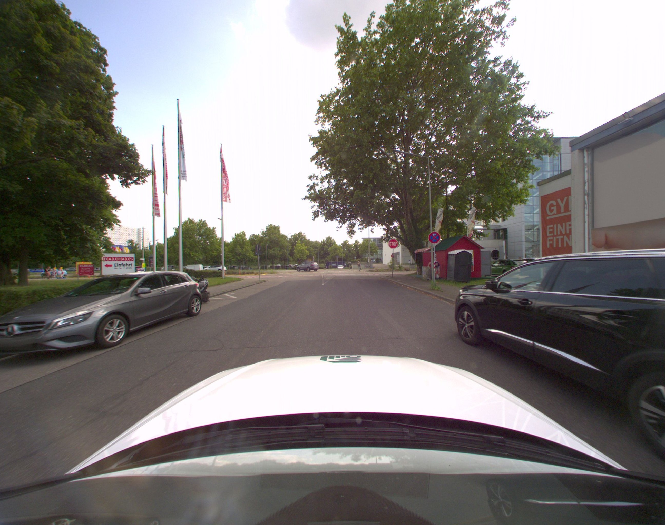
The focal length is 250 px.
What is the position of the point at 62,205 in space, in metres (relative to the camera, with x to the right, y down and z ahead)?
(-16.30, -3.23, 14.79)

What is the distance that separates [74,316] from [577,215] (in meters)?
18.1

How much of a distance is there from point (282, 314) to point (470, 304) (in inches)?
195

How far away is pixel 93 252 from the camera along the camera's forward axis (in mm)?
18612

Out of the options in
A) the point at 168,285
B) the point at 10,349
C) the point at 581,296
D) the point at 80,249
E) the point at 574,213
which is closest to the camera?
the point at 581,296

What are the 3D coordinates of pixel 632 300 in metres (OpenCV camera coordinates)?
(2.64, 0.35, 2.23)

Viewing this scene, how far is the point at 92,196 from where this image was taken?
14.3 metres

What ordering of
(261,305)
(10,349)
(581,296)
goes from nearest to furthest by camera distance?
(581,296), (10,349), (261,305)

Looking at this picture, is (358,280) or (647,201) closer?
(647,201)

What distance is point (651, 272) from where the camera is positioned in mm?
2140

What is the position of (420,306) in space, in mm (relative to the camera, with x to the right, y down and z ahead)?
(2829, 1512, 8399)

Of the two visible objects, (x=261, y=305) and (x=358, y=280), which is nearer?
(x=261, y=305)

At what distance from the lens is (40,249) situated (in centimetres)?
1833

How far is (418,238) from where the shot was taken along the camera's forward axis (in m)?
23.8

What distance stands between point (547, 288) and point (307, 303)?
23.5ft

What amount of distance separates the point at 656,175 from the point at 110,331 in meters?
17.4

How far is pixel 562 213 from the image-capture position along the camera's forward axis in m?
15.1

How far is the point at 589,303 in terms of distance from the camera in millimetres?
2481

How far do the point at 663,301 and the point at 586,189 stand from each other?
45.1 feet

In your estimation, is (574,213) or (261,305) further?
(574,213)

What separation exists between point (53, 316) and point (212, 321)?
2918 millimetres

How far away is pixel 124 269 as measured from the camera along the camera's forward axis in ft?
80.9

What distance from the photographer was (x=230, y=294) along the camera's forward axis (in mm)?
13098
